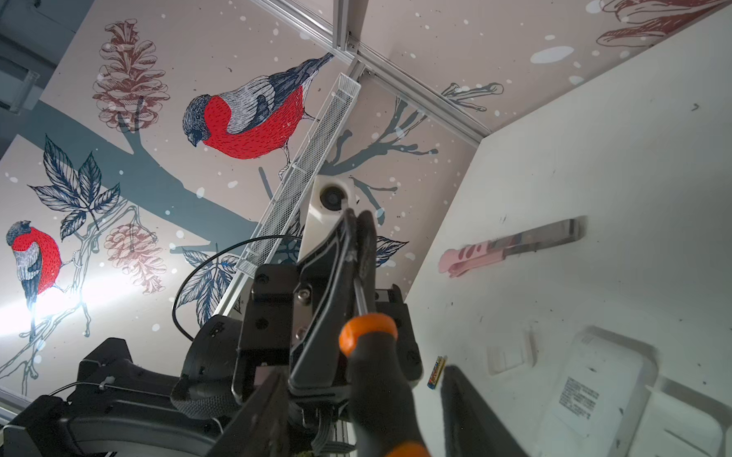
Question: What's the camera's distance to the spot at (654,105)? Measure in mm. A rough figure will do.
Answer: The spot at (654,105) lies at roughly 284 mm from the camera.

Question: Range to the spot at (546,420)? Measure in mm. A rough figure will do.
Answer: The spot at (546,420) sits 226 mm from the camera.

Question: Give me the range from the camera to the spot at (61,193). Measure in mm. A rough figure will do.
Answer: The scene depth at the spot at (61,193) is 623 mm.

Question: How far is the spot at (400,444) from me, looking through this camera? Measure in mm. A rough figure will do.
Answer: The scene depth at the spot at (400,444) is 67 mm.

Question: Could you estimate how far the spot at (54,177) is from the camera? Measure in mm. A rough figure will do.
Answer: The distance between the lens and the spot at (54,177) is 621 mm.

